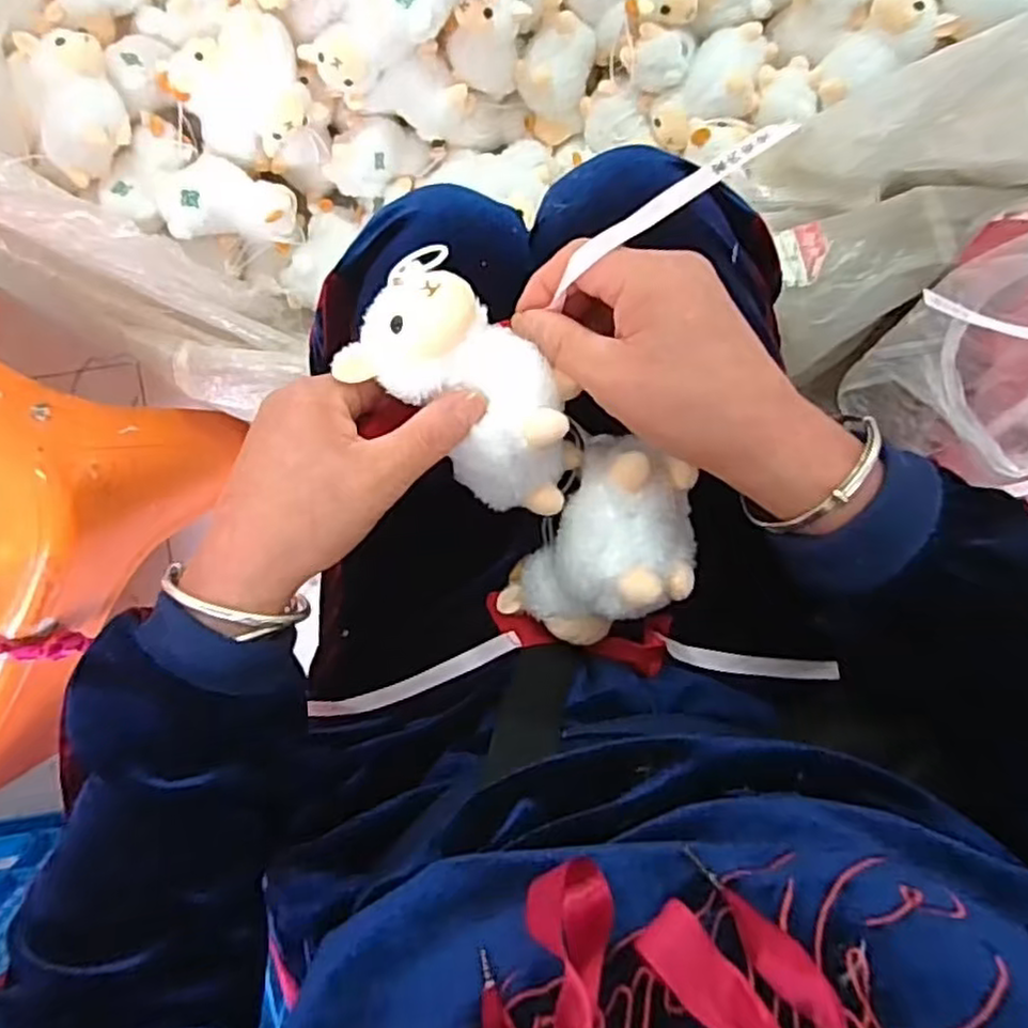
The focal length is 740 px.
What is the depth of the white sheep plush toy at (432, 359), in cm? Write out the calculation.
Edge pixels: (376, 296), (572, 464)
Physical span ≈ 12.0 cm
Span in pixels = sqrt((572 - 376)^2 + (464 - 296)^2) = 258 px
Depth = focal length * physical span / span in pixels = 740 * 12.0 / 258 = 34.4 cm
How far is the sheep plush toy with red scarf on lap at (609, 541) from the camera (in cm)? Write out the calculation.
Edge pixels: (670, 457), (565, 642)
Physical span ≈ 10.8 cm
Span in pixels = sqrt((670 - 565)^2 + (642 - 457)^2) = 213 px
Depth = focal length * physical span / span in pixels = 740 * 10.8 / 213 = 37.5 cm
